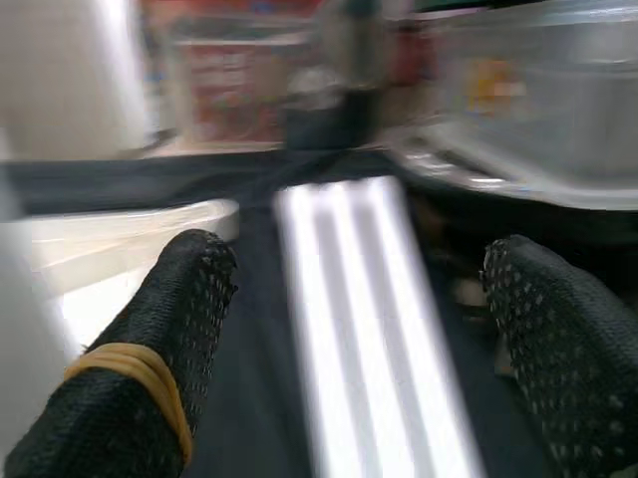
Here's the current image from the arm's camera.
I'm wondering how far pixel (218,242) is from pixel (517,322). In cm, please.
6.5 cm
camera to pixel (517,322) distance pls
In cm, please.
8.3 cm
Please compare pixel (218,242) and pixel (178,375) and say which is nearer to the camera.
pixel (178,375)
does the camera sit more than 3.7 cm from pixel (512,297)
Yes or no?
yes
